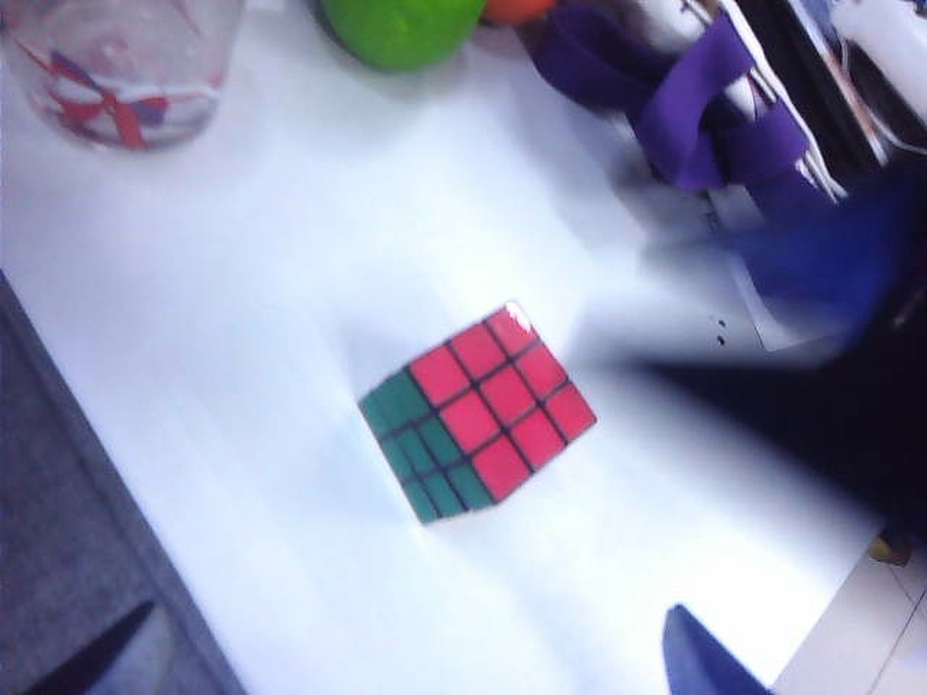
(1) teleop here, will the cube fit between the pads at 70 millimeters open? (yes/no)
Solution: yes
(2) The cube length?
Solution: about 77 millimeters
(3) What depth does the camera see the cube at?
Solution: about 225 millimeters
